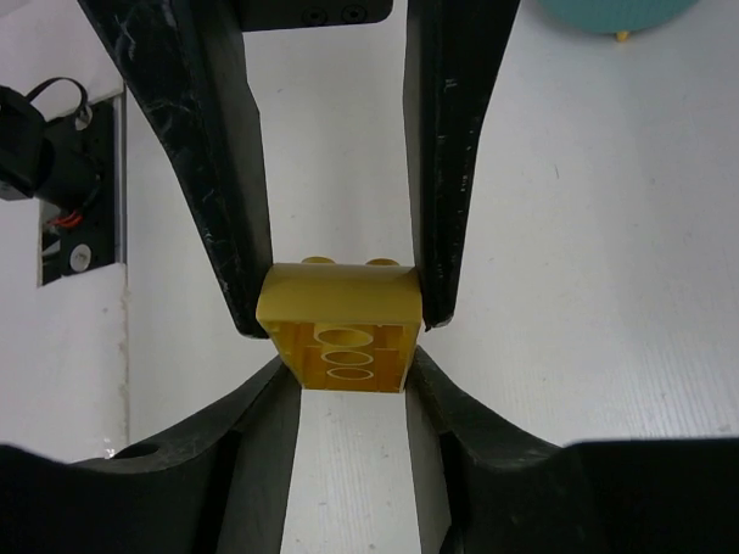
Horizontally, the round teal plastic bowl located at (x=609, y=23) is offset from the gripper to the right.
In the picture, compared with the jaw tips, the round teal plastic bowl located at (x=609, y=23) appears higher.
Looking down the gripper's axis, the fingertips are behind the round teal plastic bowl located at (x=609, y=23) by 29 cm.
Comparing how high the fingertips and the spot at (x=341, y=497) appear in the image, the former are higher.
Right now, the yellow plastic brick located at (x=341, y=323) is 6 cm from the gripper tips.
